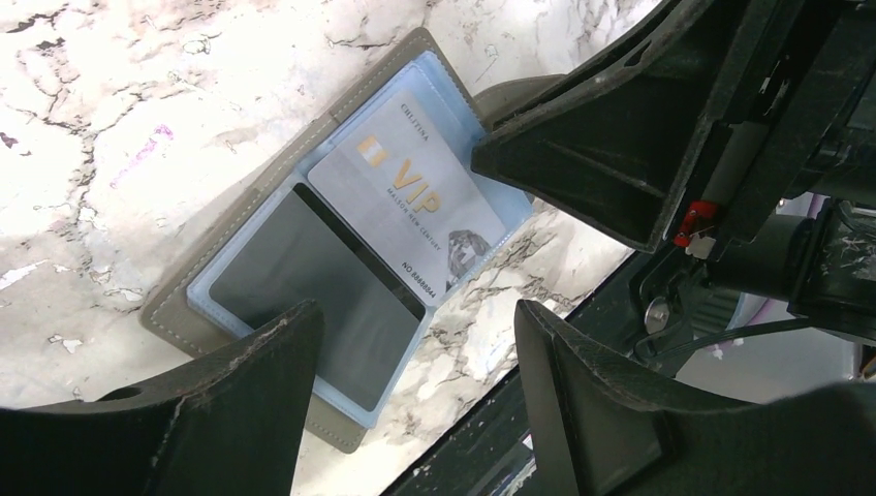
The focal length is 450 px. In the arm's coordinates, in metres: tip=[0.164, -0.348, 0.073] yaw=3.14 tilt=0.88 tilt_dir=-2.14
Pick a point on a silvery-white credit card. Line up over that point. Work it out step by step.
Silvery-white credit card: pixel (394, 180)
Going straight down, the gripper lands at: (364, 283)
Error right in the image ≈ 0.014 m
Error up in the image ≈ 0.042 m
Image right, in the arm's axes = (cos(yaw), sin(yaw)) = (cos(3.14), sin(3.14)) = (-1.000, 0.002)
Image up, in the arm's axes = (-sin(yaw), cos(yaw)) = (-0.002, -1.000)
Move = error right * image right + error up * image up = 0.014 * (-1.000, 0.002) + 0.042 * (-0.002, -1.000) = (-0.014, -0.042) m
New position = tip + move = (0.164, -0.348) + (-0.014, -0.042) = (0.150, -0.390) m
Length of the move = sqrt((-0.014)^2 + (-0.042)^2) = 0.044 m
Lined up before moving (within 0.02 m)? 0.044 >= 0.02, so no
